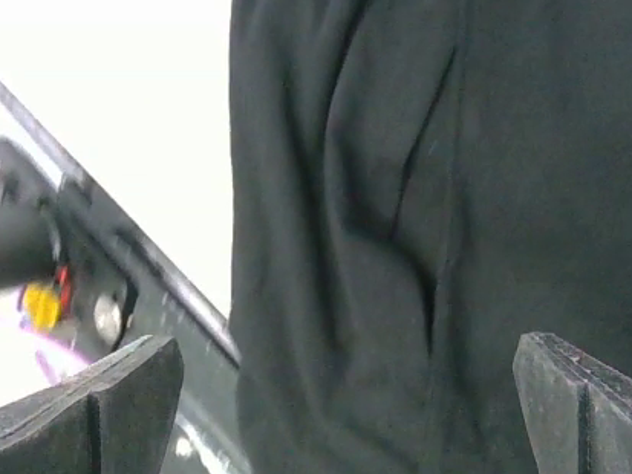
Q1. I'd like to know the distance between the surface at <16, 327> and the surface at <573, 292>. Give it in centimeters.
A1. 47.3 cm

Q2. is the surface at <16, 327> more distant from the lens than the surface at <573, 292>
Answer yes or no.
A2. yes

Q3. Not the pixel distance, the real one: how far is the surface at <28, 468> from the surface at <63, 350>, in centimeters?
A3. 42.0 cm

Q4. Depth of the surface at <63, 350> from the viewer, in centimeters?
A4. 47.4 cm

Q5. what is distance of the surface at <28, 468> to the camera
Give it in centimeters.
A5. 8.6 cm

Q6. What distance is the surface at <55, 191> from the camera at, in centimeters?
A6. 45.0 cm

